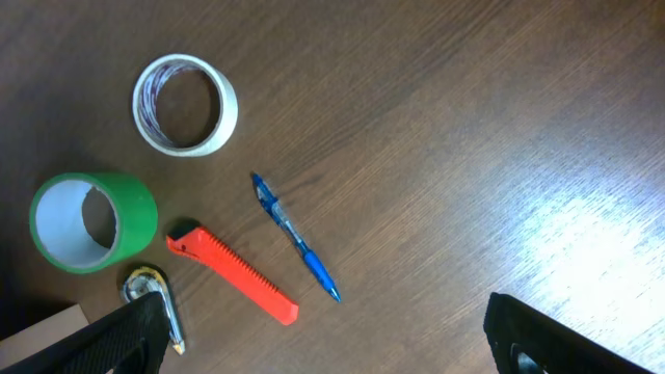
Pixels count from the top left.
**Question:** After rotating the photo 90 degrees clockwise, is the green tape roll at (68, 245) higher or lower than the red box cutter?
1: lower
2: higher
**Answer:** 2: higher

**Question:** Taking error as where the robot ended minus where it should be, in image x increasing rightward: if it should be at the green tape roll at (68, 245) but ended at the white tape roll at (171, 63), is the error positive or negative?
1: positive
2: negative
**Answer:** 1: positive

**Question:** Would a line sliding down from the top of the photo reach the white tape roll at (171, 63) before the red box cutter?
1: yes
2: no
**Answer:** 1: yes

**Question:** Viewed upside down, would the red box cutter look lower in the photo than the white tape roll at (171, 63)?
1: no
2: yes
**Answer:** 1: no

